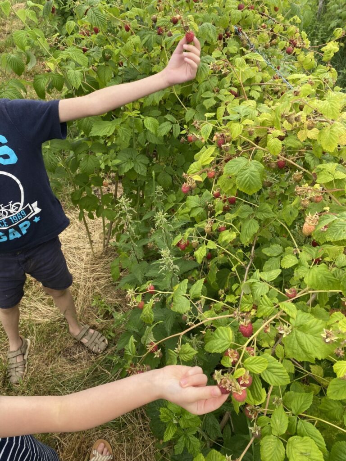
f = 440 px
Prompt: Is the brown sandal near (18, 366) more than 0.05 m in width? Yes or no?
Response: yes

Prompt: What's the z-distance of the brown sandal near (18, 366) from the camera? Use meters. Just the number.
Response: 1.6

